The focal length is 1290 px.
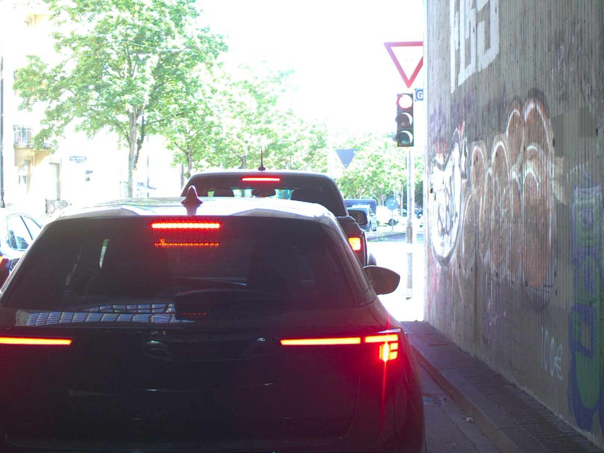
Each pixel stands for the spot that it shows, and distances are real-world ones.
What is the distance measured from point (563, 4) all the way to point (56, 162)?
192 ft

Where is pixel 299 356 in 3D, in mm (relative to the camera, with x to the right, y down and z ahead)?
(-8, 439, 4393)

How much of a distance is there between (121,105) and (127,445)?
5031 cm

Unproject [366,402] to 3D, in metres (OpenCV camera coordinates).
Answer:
(0.22, 0.59, 4.39)

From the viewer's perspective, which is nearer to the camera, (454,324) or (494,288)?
(494,288)

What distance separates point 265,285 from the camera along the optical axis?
4497 millimetres

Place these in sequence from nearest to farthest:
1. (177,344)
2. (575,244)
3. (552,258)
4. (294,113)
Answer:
(177,344) < (575,244) < (552,258) < (294,113)

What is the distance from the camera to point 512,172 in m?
10.6

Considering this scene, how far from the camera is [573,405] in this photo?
27.6 feet

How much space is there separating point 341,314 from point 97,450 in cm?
97

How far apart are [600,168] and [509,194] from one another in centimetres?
306

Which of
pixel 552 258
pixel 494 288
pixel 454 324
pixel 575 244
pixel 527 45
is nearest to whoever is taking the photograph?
pixel 575 244

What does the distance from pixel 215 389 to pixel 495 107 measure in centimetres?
758

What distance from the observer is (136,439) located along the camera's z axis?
4.35 m

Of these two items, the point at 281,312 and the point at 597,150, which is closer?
the point at 281,312

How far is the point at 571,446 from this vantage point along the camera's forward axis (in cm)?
770

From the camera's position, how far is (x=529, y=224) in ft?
32.5

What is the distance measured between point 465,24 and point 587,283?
5.70 meters

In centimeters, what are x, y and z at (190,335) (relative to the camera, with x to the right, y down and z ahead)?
(-38, 37, 439)

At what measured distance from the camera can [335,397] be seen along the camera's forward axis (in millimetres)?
4399

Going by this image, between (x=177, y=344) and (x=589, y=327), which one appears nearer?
(x=177, y=344)

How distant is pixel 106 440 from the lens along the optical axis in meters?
4.40

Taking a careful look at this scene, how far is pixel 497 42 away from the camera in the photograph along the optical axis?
1132 centimetres
